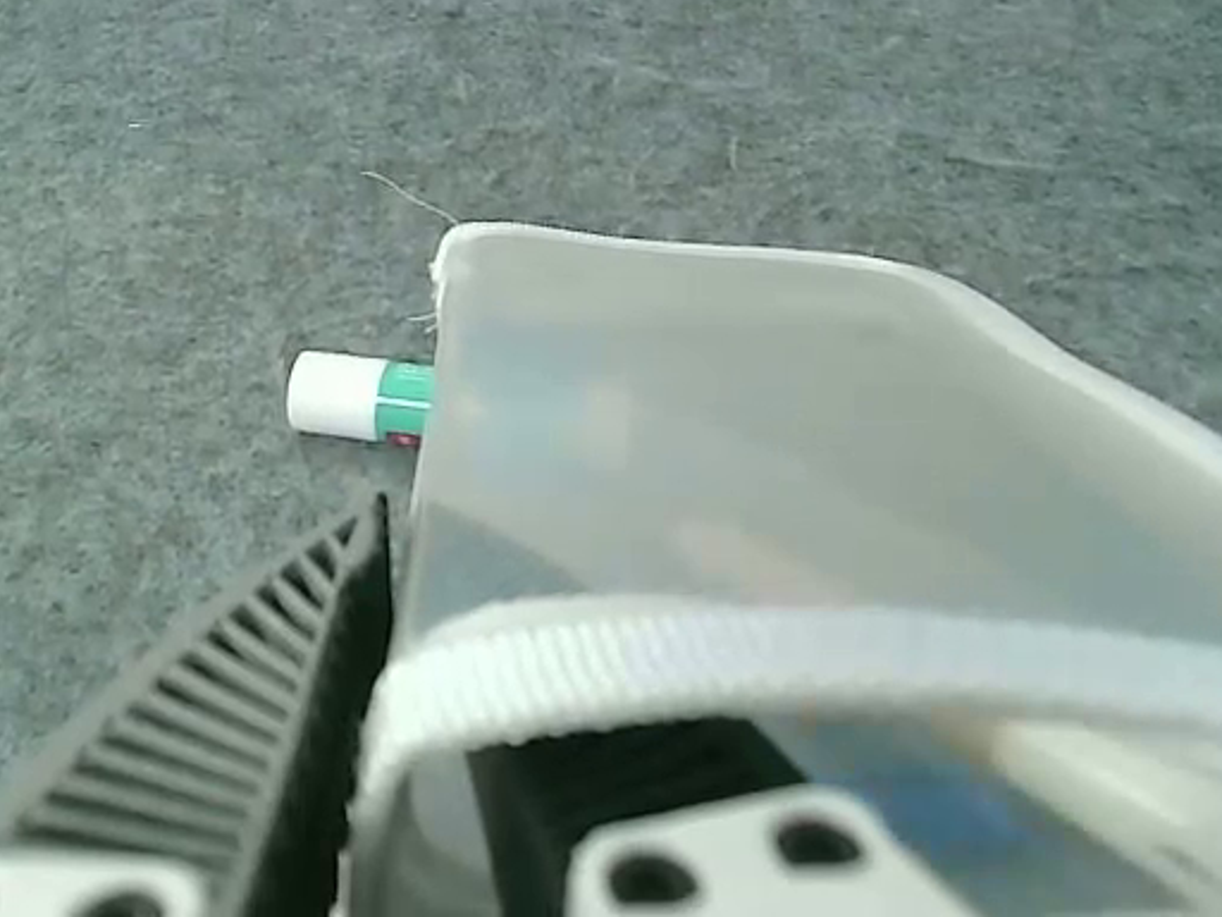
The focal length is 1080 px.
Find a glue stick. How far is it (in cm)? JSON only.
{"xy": [354, 397], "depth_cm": 23.4}
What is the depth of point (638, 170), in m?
0.28
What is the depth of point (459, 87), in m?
0.30
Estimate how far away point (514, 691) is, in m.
0.09
